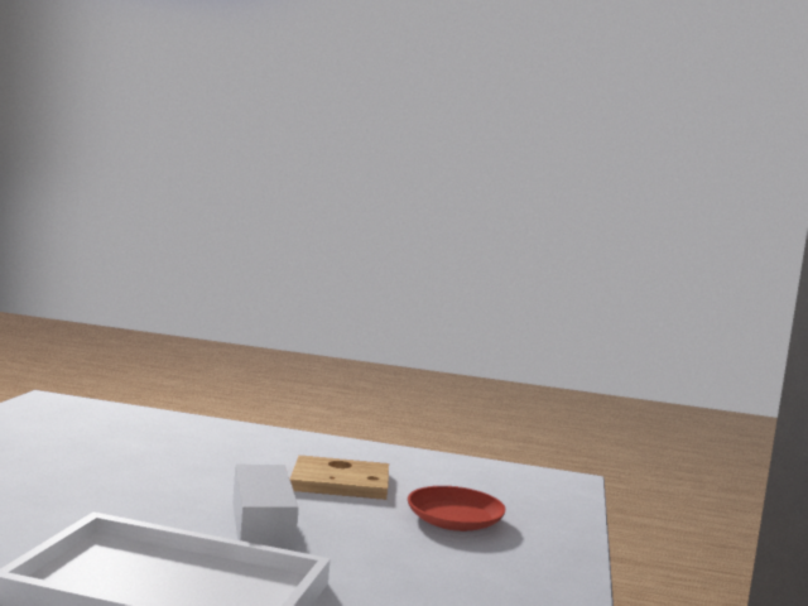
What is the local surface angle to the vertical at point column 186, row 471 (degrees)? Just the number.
90

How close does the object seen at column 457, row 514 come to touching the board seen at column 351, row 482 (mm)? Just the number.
31

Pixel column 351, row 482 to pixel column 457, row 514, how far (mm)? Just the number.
127

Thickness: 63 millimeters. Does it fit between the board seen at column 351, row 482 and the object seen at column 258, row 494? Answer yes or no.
no

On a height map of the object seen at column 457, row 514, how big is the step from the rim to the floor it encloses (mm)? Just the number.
14

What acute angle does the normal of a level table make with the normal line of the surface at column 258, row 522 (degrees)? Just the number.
90

